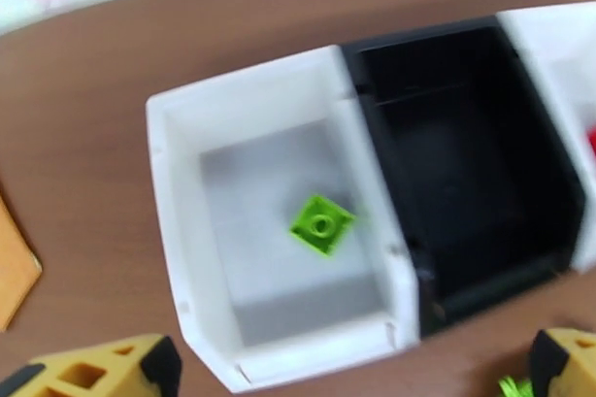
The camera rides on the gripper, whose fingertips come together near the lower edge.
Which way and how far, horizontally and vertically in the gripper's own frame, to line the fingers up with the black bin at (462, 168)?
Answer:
Right 8.6 centimetres and down 4.9 centimetres
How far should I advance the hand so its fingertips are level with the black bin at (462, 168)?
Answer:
20.1 centimetres
